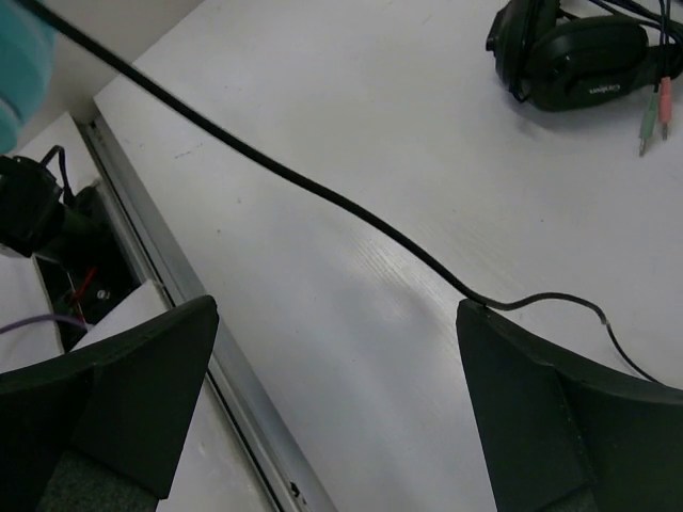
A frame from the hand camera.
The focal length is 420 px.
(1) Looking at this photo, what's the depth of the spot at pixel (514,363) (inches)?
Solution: 3.8
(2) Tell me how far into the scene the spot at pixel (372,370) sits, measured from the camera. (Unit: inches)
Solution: 13.0
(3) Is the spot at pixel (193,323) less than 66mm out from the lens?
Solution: No
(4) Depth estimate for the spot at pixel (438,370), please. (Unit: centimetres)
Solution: 31.4
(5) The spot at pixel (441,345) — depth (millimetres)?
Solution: 321
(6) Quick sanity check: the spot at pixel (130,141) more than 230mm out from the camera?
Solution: Yes
